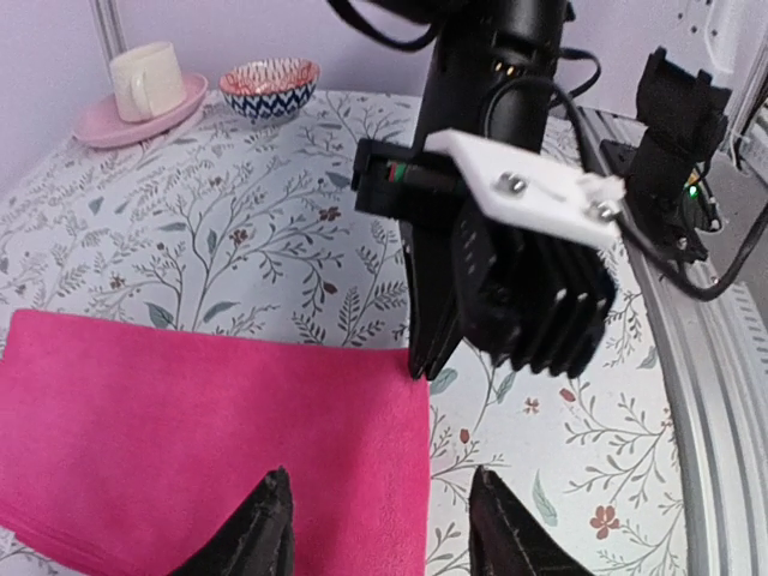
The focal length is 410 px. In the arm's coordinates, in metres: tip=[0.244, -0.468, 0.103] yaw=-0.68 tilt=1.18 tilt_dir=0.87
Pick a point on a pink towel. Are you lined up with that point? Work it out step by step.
Pink towel: at (139, 432)
Where the gripper would land, going straight down: (373, 531)
Gap right in the image ≈ -0.130 m
Gap up in the image ≈ 0.039 m
Image right, in the arm's axes = (cos(yaw), sin(yaw)) = (cos(-0.68), sin(-0.68)) = (0.778, -0.629)
Image up, in the arm's axes = (-sin(yaw), cos(yaw)) = (0.629, 0.778)
Move = gap right × image right + gap up × image up = -0.130 × (0.778, -0.629) + 0.039 × (0.629, 0.778) = (-0.077, 0.112) m
Goal = tip + move = (0.244, -0.468) + (-0.077, 0.112) = (0.167, -0.356) m
Length of the move = √((-0.077)² + 0.112²) = 0.136 m
Lined up (within 0.02 m)? 0.136 ≥ 0.02, so no
